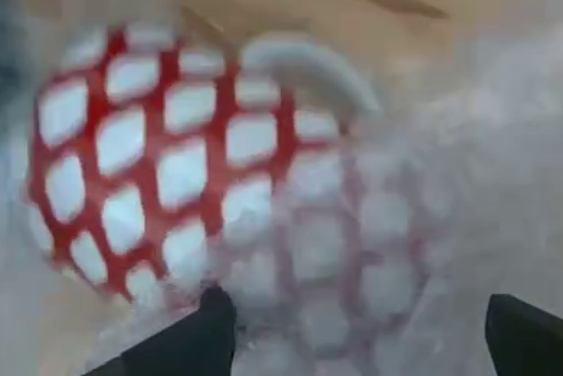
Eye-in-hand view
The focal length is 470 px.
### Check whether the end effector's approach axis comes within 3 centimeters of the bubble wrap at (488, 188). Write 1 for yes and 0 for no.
0

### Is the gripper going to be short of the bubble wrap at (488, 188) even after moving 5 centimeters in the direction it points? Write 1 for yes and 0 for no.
1

